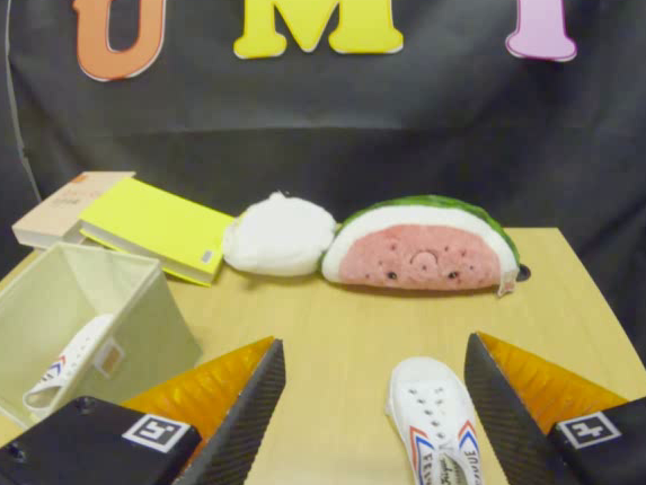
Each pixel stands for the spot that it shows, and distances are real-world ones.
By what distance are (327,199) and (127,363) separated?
1.920 feet

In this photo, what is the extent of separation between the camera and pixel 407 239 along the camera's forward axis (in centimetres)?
49.5

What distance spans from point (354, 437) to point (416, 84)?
2.220ft

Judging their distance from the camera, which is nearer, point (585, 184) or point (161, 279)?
point (161, 279)

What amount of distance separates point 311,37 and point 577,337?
75.5 centimetres

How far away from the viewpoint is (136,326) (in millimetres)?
331

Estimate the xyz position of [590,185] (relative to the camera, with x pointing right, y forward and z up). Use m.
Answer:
(0.611, 0.663, 0.134)

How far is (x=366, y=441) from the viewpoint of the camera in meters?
0.319

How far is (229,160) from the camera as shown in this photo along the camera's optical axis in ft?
2.525

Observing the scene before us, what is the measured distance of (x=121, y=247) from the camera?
0.543m

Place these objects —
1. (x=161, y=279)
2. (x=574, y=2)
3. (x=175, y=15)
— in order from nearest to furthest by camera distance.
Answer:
(x=161, y=279), (x=574, y=2), (x=175, y=15)

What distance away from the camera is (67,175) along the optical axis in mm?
834

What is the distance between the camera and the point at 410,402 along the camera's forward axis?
304 millimetres

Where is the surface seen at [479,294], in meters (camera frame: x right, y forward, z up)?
(0.234, 0.512, -0.097)

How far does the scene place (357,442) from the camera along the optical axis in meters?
0.319

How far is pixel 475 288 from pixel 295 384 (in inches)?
12.08

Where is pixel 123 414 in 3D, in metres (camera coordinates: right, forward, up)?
(-0.059, 0.080, -0.058)

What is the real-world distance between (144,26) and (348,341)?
32.98 inches

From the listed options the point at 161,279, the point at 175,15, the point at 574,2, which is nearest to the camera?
the point at 161,279

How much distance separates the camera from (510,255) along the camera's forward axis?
482 mm

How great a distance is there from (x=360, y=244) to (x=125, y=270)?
322 mm

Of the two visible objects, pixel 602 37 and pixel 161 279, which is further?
pixel 602 37
